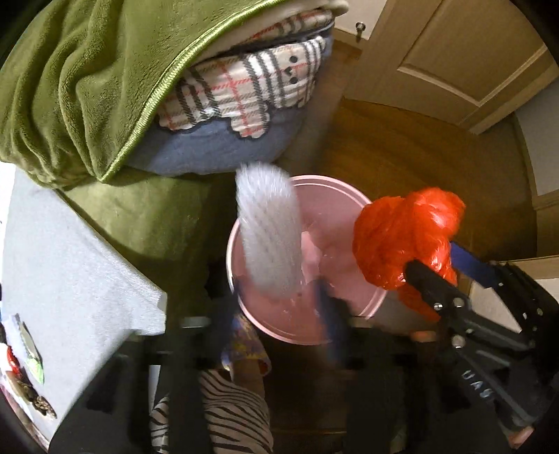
Q1. Distance between the surface at 237,361 and the surface at 310,276 please
1) 27.1cm
2) 15.8cm
A1. 1

Q2. Compare the depth of the surface at 379,248 and the surface at 310,276; which is closer to the camera?
1) the surface at 310,276
2) the surface at 379,248
A2. 2

Q3. From the camera, how far is the surface at 339,56?
1) 35.1cm
2) 71.7cm
3) 146.3cm
A3. 2

Q4. At what distance from the camera does the surface at 200,85 appear?
1) 81.3cm
2) 11.2cm
3) 42.0cm
4) 21.7cm
A4. 2

Q5. Is the surface at 237,361 in front of the surface at 121,175, as seen from the camera?
1) No
2) Yes
A5. 1

Q6. Guess how far the surface at 347,166 is from the lens.
1) 570.8cm
2) 131.0cm
3) 273.5cm
4) 62.8cm
A6. 4

Q7. Estimate the distance that separates the surface at 339,56 and the surface at 121,175.
1) 48.9cm
2) 23.8cm
3) 205.6cm
4) 100.2cm
A7. 4

